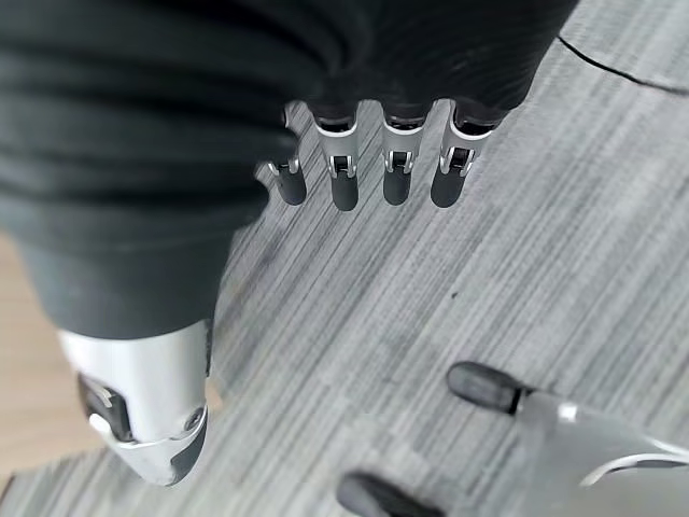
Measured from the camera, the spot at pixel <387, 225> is sixty-four centimetres away.
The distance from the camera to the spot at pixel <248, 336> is sixty-nine centimetres.
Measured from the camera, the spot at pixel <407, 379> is sixty centimetres away.
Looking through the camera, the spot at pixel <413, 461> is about fifty-eight centimetres away.
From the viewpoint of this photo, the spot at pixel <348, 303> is sixty-four centimetres away.
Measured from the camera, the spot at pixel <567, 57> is sixty centimetres away.
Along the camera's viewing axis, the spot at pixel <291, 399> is sixty-five centimetres out.
